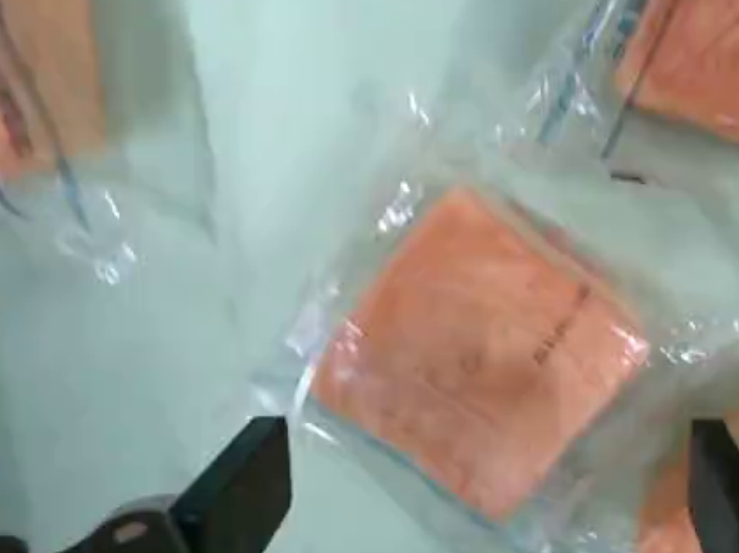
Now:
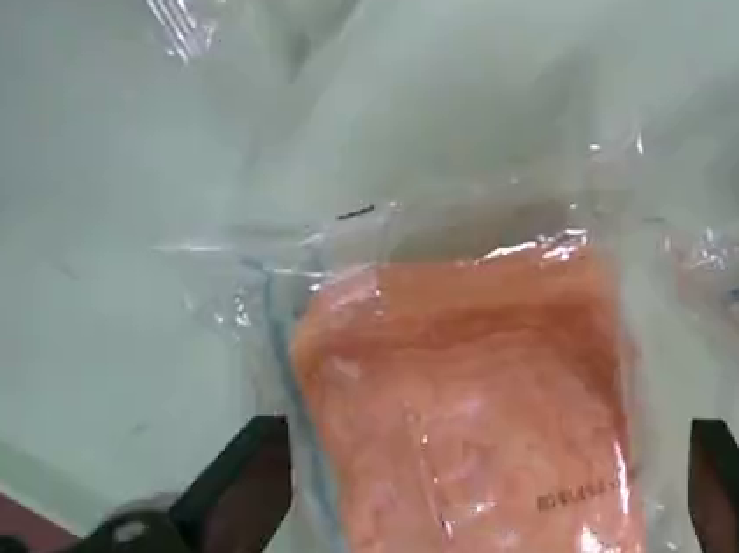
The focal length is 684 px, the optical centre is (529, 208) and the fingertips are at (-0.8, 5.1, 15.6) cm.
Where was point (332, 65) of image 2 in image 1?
[233, 211]
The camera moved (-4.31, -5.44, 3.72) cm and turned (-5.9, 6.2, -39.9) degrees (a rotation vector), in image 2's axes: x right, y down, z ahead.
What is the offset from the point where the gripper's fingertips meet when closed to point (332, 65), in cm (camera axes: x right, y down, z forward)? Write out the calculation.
In image 1: (233, 211)
Lens distortion: small
With the camera's turn undone = (233, 211) rotated by (5.9, -6.2, 39.9) degrees = (237, -87)
Parallax in y = -87 - 65 = -152 px
Pixels from centre = -87 - 208 = -295 px
Depth = (focal length × move down - pixels from centre × move ahead) / parallax = (684 × (-5.44) - (-295) × 3.72) / (-152) = (-3720.96 - (-1097.4)) / (-152) = -2623.56 / (-152) = 17.3 cm
Right of the camera = (x - centre x) × depth / focal length = (332 - 529) × 17.3 / 684 = -5.0 cm
Down from the camera = (y - centre y) × depth / focal length = (65 - 208) × 17.3 / 684 = -3.6 cm
From the fingertips = (right, down, depth) - fingertips = (-5.0, -3.6, 17.3) - (-0.8, 5.1, 15.6) = (-4.2, -8.7, 1.7) cm
Between the fingers? no
